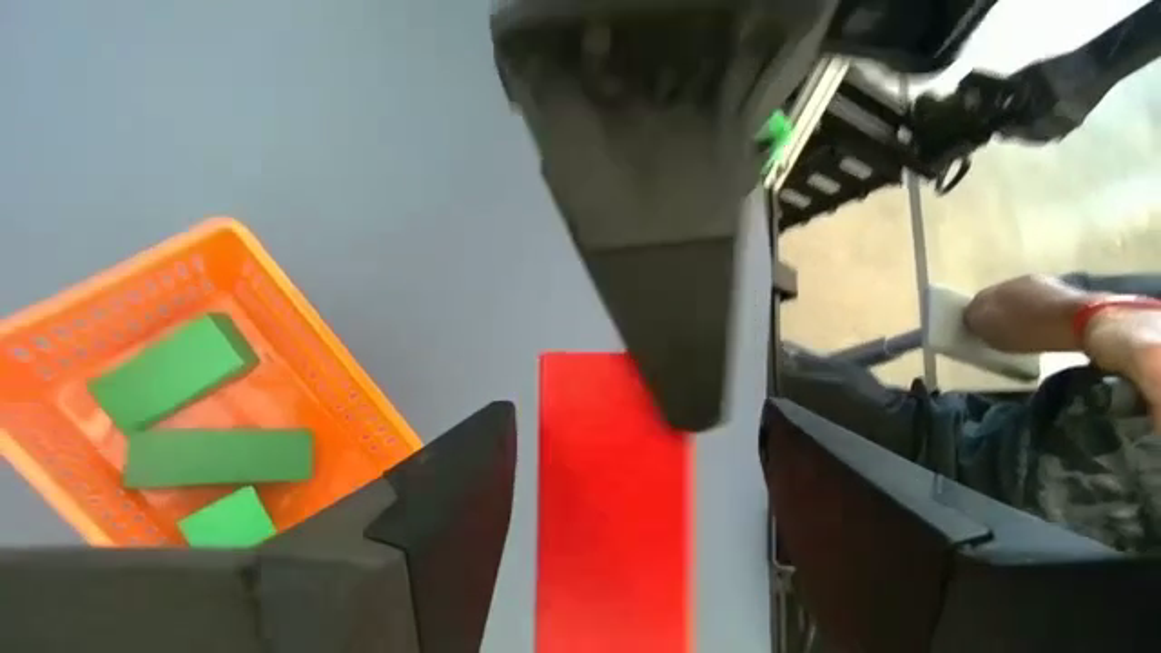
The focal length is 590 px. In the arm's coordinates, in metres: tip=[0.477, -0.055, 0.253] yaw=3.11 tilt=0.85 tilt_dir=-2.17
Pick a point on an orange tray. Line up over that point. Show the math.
Orange tray: at (274, 292)
Spot straight below the gripper: (629, 436)
Error right in the image ≈ -0.060 m
Error up in the image ≈ 0.087 m
Image right, in the arm's axes = (cos(yaw), sin(yaw)) = (cos(3.11), sin(3.11)) = (-1.000, 0.032)
Image up, in the arm's axes = (-sin(yaw), cos(yaw)) = (-0.032, -1.000)
Move = error right · image right + error up · image up = -0.060 · (-1.000, 0.032) + 0.087 · (-0.032, -1.000) = (0.057, -0.089) m
New position = tip + move = (0.477, -0.055) + (0.057, -0.089) = (0.534, -0.144) m
Distance to move = √(0.057² + (-0.089)²) = 0.106 m
Lined up already (within 0.02 m)? 0.106 ≥ 0.02, so no
